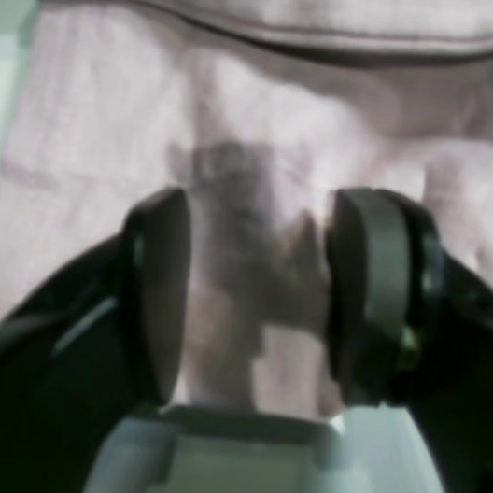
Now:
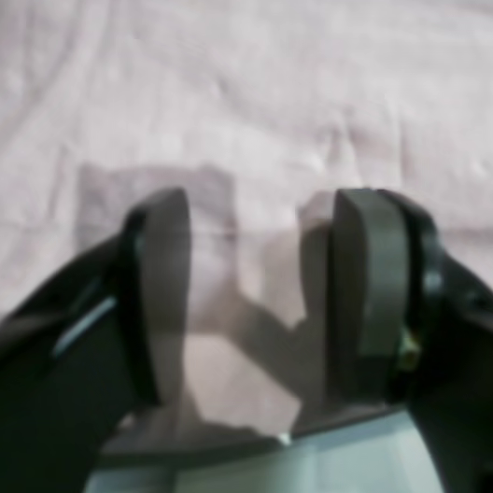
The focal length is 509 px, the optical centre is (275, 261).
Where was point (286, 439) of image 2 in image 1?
hidden
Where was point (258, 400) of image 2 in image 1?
hidden
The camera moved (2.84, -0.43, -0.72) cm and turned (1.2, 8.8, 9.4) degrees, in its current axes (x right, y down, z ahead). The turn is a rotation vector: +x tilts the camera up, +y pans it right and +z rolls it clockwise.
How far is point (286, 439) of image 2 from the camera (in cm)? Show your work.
Same point in image 1: hidden, so can't triangulate
Estimated depth ~ 11.7 cm
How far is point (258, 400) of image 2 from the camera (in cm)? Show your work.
Same point in image 1: hidden, so can't triangulate
Estimated depth ~ 11.9 cm
